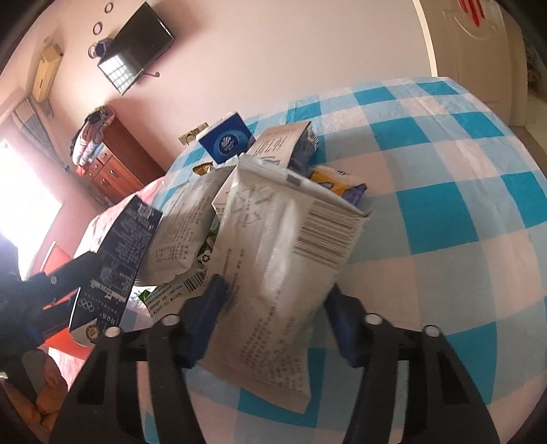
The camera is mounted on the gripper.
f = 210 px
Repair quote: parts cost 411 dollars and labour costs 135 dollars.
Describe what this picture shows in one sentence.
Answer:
Black gripper fingers reach toward a pile of packets and boxes on a blue and white checked surface, with a wall-mounted screen and wooden furniture in the room behind.
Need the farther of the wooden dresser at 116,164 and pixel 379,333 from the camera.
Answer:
The wooden dresser at 116,164 lies farther out.
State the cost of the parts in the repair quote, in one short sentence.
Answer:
The parts cost 411 dollars.
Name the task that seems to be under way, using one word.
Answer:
Grasping
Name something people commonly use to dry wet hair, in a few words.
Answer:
A towel or hair dryer
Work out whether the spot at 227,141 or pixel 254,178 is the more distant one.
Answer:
That would be the spot at 227,141.
